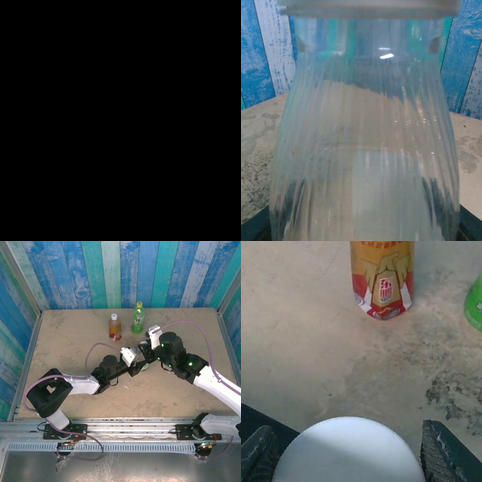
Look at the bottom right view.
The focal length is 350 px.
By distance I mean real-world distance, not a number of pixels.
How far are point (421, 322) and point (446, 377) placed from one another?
0.263ft

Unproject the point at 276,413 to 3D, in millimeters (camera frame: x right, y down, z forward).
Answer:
(-94, 56, 390)

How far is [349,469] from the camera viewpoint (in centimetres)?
8.5

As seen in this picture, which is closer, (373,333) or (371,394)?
(371,394)

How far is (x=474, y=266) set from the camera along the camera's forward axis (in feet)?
1.58

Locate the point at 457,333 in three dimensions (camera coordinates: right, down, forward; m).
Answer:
(0.117, -0.035, 0.429)

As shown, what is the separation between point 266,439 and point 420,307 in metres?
0.39

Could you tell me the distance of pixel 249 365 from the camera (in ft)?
1.38

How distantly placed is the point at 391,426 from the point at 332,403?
69 millimetres

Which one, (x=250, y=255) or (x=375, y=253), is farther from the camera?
(x=250, y=255)

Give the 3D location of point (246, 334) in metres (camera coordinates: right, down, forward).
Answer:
(-0.149, -0.035, 0.444)

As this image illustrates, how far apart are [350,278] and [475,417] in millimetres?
244

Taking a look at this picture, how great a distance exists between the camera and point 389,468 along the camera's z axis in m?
0.07

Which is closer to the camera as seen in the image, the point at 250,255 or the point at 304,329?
the point at 304,329

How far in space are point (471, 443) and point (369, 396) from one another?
0.376ft

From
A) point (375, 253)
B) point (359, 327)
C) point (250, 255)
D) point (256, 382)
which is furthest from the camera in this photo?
point (250, 255)

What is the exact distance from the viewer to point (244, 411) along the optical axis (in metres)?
0.16

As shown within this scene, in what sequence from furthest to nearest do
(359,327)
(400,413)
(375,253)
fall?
1. (359,327)
2. (400,413)
3. (375,253)

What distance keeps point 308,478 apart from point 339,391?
332mm

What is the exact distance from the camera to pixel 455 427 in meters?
0.37

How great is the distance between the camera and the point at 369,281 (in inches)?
15.11

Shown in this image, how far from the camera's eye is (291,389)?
404mm

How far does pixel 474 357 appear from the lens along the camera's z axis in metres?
0.41
